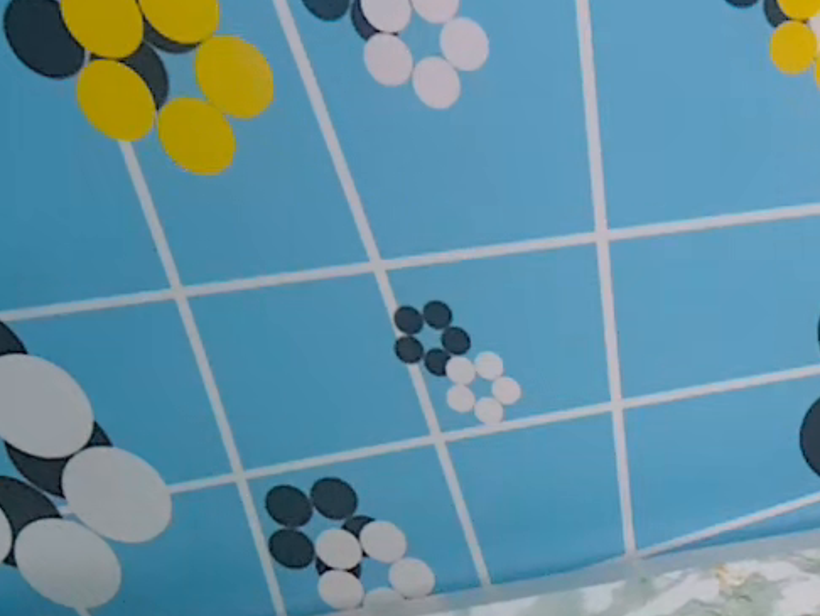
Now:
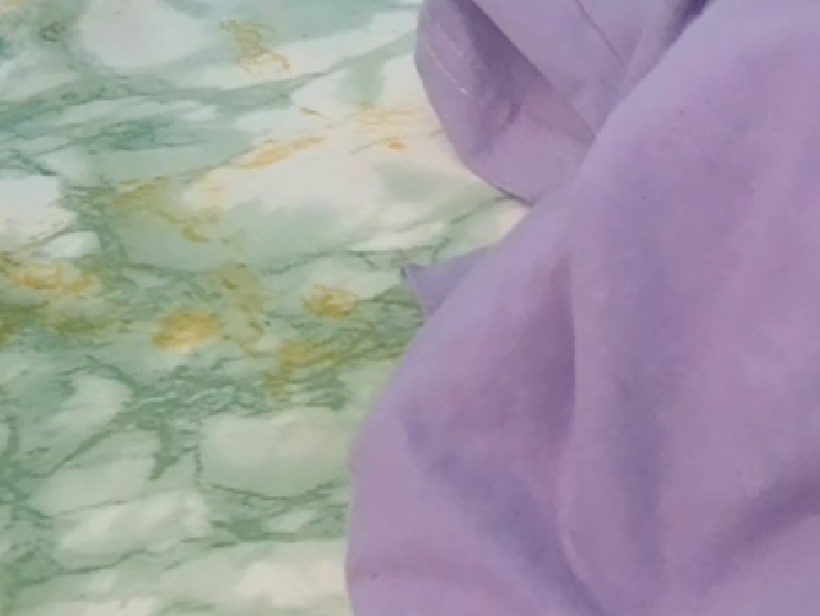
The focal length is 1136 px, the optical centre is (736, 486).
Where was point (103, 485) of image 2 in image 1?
out of view
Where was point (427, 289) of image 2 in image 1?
out of view
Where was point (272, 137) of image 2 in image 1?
out of view
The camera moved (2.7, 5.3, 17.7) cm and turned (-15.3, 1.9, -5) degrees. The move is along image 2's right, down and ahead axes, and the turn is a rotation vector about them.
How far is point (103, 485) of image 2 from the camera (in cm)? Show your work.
In image 1: out of view, so can't triangulate
Depth ≈ 23.3 cm
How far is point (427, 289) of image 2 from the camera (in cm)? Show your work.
In image 1: out of view, so can't triangulate
Depth ≈ 25.2 cm
